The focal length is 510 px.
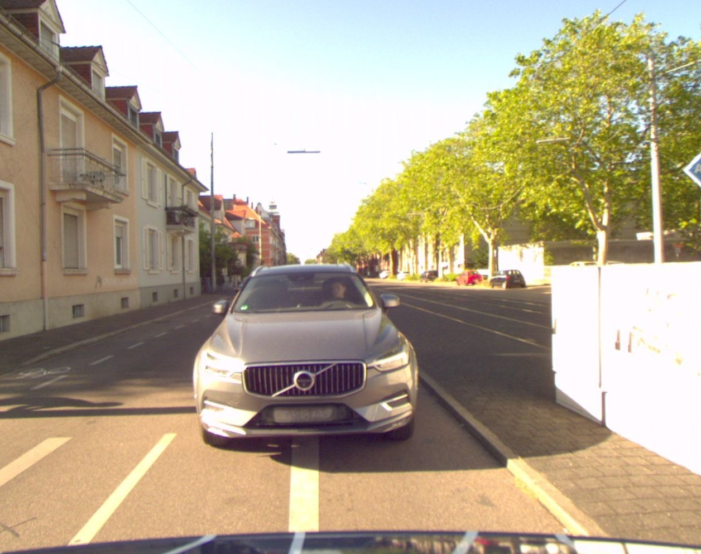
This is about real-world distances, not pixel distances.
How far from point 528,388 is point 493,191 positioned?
37184 millimetres

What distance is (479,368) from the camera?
26.6ft

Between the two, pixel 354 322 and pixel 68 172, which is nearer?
pixel 354 322

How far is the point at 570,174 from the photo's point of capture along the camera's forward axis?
3454 cm

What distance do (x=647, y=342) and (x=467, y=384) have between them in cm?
329

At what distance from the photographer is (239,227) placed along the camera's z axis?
77.7 m

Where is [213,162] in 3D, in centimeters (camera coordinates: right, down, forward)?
(-1066, -871, 3780)

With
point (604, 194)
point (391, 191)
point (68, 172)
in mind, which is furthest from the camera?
point (391, 191)

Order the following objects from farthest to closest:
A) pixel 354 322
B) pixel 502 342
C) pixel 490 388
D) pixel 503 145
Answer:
pixel 503 145 → pixel 502 342 → pixel 490 388 → pixel 354 322

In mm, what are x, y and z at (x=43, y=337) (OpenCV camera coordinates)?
(-8183, 1606, 12673)

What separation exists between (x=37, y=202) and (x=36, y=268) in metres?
1.79

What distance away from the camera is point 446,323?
14.4m

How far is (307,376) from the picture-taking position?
12.5 ft

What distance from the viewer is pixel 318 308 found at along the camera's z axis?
7.23 m

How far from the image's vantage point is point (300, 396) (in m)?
3.70

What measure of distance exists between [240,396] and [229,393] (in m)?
0.13

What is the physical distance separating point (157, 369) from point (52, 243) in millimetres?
7506

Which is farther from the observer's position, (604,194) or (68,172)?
(604,194)

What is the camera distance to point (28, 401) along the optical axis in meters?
6.74

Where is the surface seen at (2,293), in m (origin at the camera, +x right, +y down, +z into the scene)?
(-8.39, 0.41, 11.37)

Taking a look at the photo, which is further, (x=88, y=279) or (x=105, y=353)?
(x=88, y=279)

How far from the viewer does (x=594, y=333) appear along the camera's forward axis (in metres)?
4.72

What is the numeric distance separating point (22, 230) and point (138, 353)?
4941mm
